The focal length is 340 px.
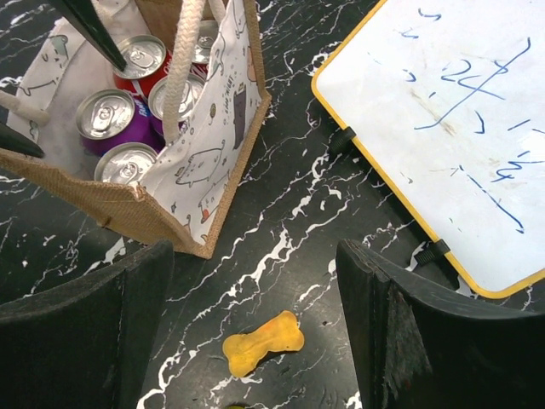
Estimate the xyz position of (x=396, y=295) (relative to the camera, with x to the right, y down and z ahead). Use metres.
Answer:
(0.032, 0.022, 0.086)

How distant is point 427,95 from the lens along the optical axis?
0.323 meters

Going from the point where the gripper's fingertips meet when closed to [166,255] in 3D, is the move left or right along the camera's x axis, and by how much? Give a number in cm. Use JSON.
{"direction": "left", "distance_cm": 3.8}

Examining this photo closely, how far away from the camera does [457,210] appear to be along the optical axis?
308 mm

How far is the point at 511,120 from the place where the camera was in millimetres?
286

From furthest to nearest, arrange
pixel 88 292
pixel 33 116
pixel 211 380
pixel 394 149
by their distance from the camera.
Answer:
pixel 394 149, pixel 211 380, pixel 33 116, pixel 88 292

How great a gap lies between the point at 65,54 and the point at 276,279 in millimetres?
283

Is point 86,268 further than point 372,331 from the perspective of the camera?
Yes

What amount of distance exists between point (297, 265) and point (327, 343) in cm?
8.0

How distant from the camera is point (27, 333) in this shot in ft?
0.198

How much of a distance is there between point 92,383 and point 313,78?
1.233ft

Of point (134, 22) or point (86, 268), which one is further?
point (86, 268)

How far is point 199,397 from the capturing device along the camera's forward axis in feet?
1.012

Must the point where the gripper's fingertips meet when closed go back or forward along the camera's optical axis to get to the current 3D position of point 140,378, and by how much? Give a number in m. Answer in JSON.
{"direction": "back", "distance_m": 0.034}

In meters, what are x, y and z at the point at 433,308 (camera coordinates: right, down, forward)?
(0.034, 0.022, 0.071)

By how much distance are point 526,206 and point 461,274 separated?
7.9cm

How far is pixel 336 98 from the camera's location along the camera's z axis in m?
0.374

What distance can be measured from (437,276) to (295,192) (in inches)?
6.60

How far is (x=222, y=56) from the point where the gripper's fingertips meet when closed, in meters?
0.184

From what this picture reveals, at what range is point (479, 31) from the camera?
0.981 ft

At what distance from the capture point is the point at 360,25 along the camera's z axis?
14.17 inches

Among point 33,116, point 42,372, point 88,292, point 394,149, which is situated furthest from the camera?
point 394,149

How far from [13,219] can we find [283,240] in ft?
1.051

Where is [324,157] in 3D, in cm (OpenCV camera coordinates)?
(6.0, -5.8, 38.9)

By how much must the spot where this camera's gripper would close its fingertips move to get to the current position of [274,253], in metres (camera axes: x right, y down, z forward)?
(0.010, 0.031, 0.203)

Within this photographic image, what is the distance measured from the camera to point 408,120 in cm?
33.2

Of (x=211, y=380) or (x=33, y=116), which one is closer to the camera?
(x=33, y=116)
